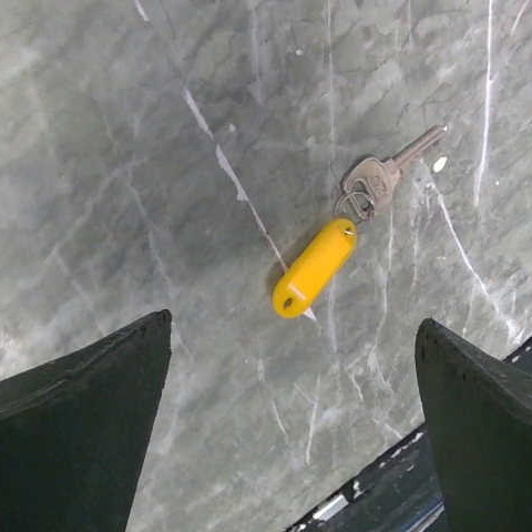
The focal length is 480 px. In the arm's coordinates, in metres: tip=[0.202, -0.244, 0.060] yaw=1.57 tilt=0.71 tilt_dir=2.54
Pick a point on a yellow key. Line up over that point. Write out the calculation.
Yellow key: at (327, 252)
Spot straight below the gripper: (240, 276)
Gap right in the picture ≈ 0.034 m
Gap up in the picture ≈ 0.009 m
Picture right, in the arm's axes = (cos(yaw), sin(yaw)) = (cos(1.57), sin(1.57)) = (0.001, 1.000)
Picture up, in the arm's axes = (-sin(yaw), cos(yaw)) = (-1.000, 0.001)
Move = gap right × picture right + gap up × picture up = 0.034 × (0.001, 1.000) + 0.009 × (-1.000, 0.001) = (-0.009, 0.034) m
New position = tip + move = (0.202, -0.244) + (-0.009, 0.034) = (0.193, -0.210) m
Distance to move = √((-0.009)² + 0.034²) = 0.035 m
Lined up to begin with (within 0.02 m)? 0.035 ≥ 0.02, so no
